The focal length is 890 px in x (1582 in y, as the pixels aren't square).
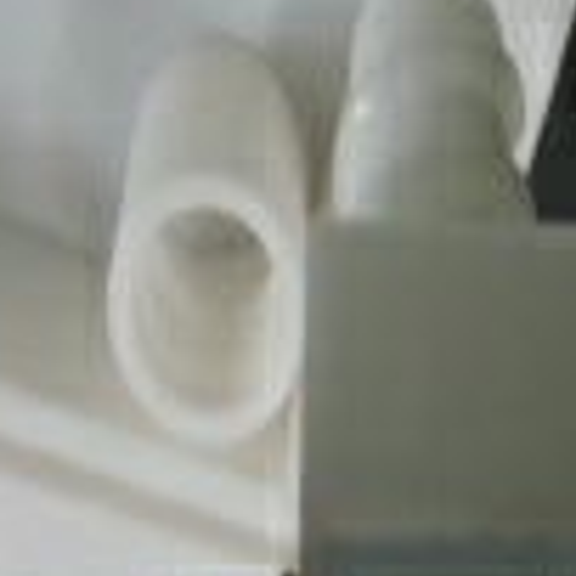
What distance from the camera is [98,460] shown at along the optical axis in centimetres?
17.7

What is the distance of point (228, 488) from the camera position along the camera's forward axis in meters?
0.180

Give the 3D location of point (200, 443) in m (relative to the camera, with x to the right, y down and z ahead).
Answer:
(-0.017, 0.017, 0.177)

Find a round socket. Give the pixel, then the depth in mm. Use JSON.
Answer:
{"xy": [211, 251], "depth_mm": 186}

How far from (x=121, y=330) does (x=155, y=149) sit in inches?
0.78

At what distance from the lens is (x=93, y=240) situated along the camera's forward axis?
19.1cm

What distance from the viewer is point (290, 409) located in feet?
0.611

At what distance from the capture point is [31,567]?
0.605 feet

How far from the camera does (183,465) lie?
17.9 centimetres

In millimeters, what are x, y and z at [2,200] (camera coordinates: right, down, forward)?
(-56, -10, 188)

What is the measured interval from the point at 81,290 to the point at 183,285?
0.022m

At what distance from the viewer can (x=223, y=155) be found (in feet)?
0.523

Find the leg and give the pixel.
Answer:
(460, 420)

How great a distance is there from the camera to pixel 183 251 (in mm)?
183

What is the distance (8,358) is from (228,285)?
4.1 cm
